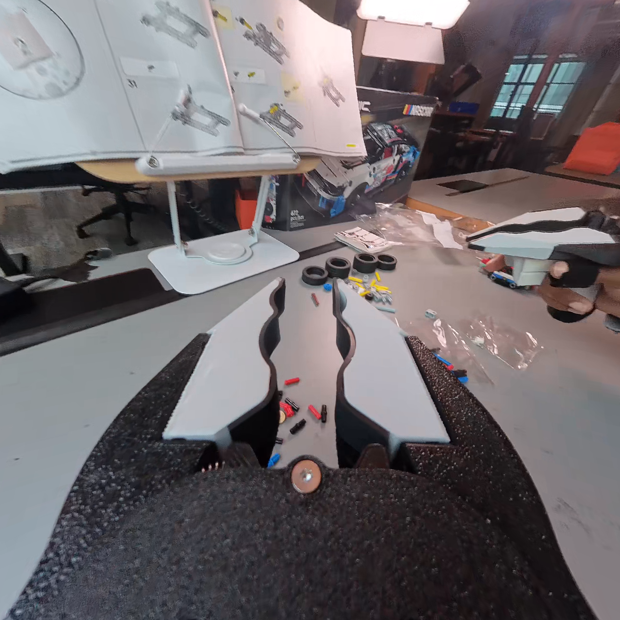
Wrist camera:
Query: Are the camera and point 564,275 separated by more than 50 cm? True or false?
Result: false
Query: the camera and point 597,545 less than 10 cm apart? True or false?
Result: false
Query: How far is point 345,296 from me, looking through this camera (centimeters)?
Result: 11.9
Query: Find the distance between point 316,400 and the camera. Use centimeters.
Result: 25.7
